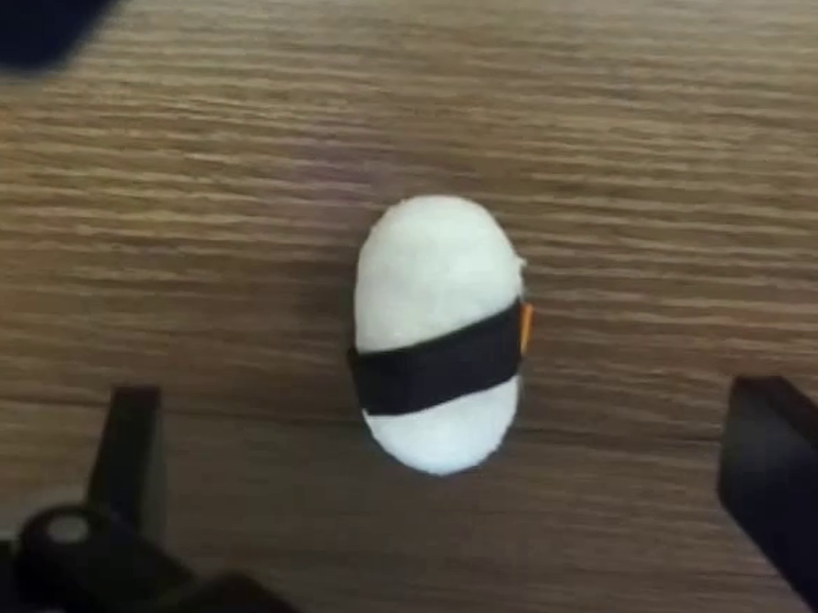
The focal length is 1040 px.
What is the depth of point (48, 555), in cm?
10.9
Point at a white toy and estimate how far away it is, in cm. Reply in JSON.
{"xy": [440, 305], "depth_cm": 19.5}
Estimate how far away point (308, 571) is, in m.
0.24
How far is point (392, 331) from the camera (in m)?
0.20
